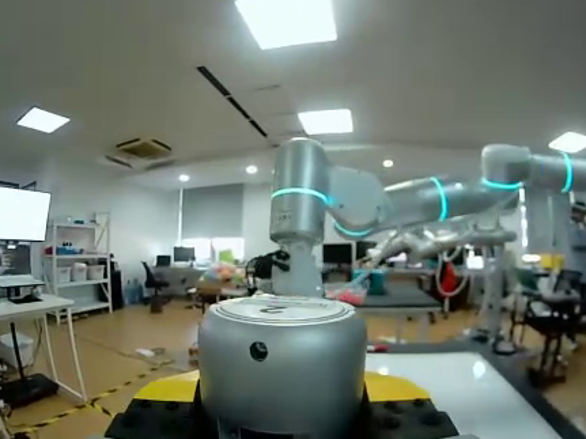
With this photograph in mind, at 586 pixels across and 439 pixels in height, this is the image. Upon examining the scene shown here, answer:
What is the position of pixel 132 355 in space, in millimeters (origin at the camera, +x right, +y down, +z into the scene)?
(-1617, 1325, 2328)

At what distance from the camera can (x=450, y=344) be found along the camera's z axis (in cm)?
75.6

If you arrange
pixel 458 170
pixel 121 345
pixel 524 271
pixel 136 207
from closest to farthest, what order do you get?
1. pixel 524 271
2. pixel 121 345
3. pixel 458 170
4. pixel 136 207

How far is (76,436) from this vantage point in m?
0.909

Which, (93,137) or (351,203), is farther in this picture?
(93,137)

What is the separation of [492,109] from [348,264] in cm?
333.3

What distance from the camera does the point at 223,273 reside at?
2299 mm

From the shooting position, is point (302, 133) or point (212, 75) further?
point (302, 133)

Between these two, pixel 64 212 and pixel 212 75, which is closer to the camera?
pixel 212 75

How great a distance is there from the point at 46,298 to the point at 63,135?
2676mm

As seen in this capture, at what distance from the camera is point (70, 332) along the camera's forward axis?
130.3cm

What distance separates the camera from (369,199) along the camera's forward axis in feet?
1.823

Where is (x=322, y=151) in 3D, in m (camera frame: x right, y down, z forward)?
(0.057, -0.130, 0.537)

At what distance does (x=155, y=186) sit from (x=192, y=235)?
52.43 inches

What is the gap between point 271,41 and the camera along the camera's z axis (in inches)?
72.10

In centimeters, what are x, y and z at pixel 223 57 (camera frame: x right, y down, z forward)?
(-55.9, -136.2, 208.0)

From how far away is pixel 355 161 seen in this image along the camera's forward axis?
4.575 metres

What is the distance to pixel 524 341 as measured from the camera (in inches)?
79.33

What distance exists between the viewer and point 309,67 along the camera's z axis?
229.9 cm

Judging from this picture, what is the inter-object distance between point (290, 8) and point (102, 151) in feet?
11.899

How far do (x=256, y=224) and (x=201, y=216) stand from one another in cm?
120.9

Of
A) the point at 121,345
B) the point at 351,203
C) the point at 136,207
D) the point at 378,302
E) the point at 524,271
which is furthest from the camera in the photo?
the point at 136,207

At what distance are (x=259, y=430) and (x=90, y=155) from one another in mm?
5014
